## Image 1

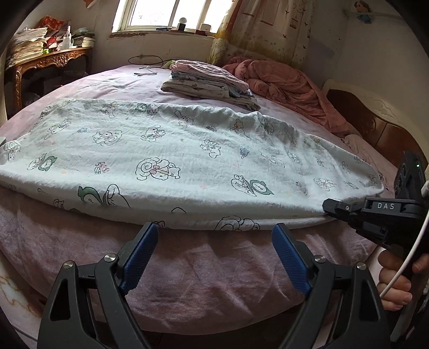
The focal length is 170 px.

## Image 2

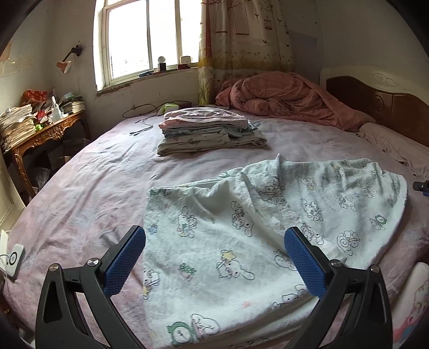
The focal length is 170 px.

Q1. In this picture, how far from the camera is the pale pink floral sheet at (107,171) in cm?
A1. 43.3 centimetres

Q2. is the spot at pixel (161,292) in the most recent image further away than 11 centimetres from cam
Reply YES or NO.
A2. YES

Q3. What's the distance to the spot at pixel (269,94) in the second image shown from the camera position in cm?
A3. 92.2 centimetres

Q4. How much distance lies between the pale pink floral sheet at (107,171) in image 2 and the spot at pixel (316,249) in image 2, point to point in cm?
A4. 53.2 centimetres

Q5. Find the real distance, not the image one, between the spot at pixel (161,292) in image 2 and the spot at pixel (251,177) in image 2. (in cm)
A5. 24.9 centimetres

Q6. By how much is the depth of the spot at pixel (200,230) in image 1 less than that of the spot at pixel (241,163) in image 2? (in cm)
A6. 30.4 centimetres

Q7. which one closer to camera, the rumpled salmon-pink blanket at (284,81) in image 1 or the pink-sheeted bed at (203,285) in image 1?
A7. The pink-sheeted bed

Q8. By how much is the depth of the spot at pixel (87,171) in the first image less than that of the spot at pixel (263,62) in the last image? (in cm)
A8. 95.3 centimetres

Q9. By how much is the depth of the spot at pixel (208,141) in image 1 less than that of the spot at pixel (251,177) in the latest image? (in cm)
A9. 4.8 centimetres

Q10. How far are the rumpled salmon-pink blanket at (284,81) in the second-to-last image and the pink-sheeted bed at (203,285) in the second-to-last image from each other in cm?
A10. 123.5 centimetres

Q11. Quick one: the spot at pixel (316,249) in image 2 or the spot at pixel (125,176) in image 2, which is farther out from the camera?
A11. The spot at pixel (125,176) in image 2

